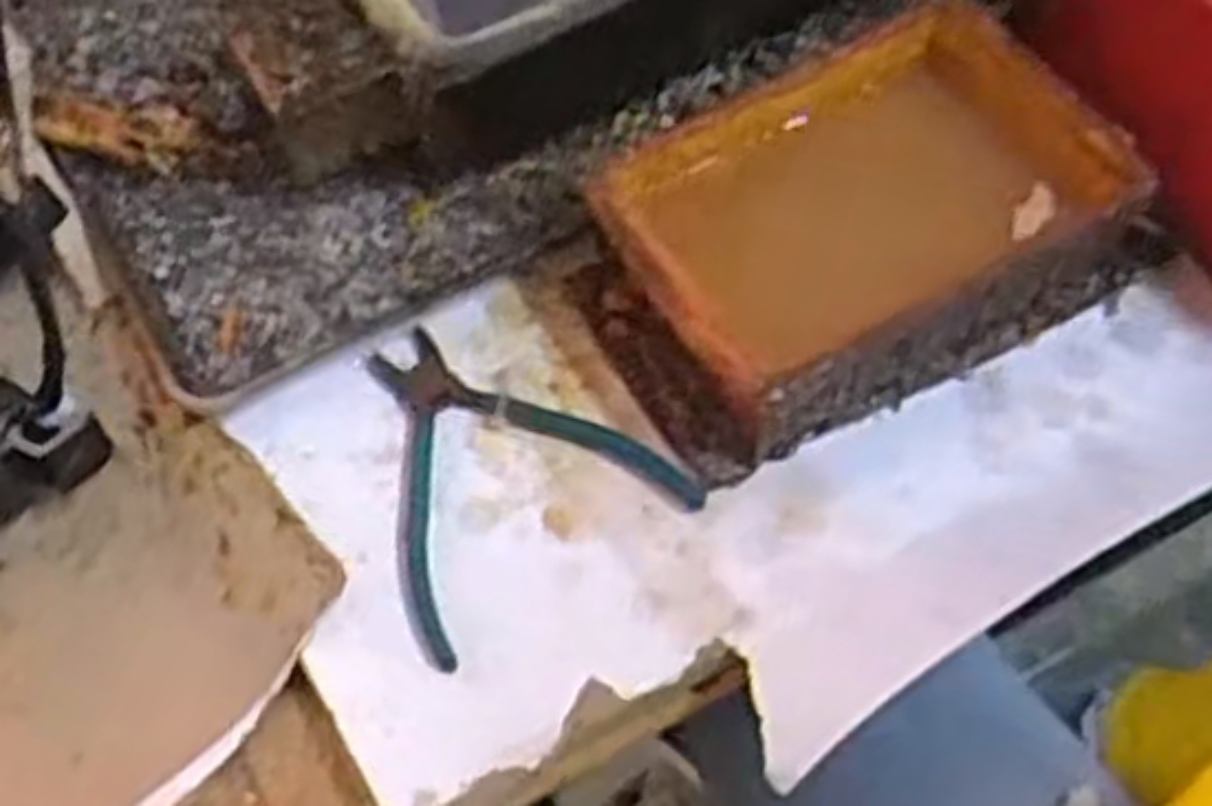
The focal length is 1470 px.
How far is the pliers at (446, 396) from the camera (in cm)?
61.0
